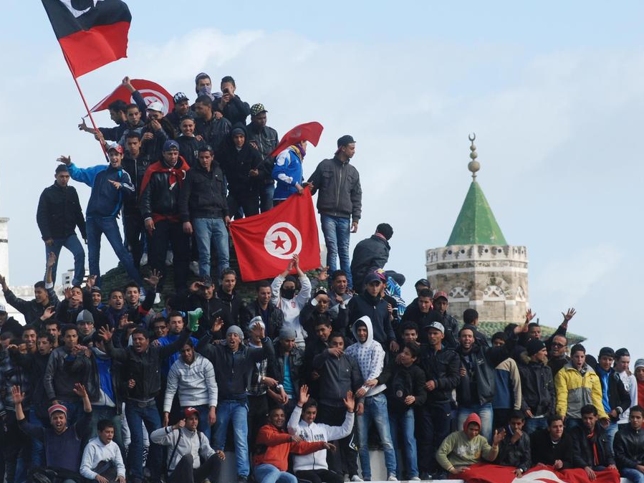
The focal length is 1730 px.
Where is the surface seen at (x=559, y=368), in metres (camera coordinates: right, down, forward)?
(2.86, 1.53, 20.86)

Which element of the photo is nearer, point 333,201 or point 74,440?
point 74,440

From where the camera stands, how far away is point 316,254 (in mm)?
23427

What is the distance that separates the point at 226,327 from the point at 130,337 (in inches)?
49.5

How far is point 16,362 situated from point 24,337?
0.30 metres

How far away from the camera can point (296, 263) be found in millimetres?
20768

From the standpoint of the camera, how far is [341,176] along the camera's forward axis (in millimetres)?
22873

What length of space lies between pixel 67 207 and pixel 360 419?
211 inches

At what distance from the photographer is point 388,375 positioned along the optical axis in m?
20.2

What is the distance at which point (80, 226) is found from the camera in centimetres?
2315

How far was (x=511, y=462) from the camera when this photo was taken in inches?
800

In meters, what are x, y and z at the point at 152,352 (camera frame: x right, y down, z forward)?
(-1.90, 1.25, 19.41)

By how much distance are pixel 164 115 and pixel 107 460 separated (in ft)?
22.1

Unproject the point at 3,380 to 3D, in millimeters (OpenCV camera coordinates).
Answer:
(-3635, 1589, 19637)

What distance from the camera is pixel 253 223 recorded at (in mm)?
23003

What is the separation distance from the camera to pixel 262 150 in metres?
23.3

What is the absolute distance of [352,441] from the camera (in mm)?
20208

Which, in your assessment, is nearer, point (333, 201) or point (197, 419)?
point (197, 419)

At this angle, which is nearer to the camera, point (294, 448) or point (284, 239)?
point (294, 448)

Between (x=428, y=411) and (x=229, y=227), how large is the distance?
416 centimetres

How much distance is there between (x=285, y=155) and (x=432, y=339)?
13.6 ft
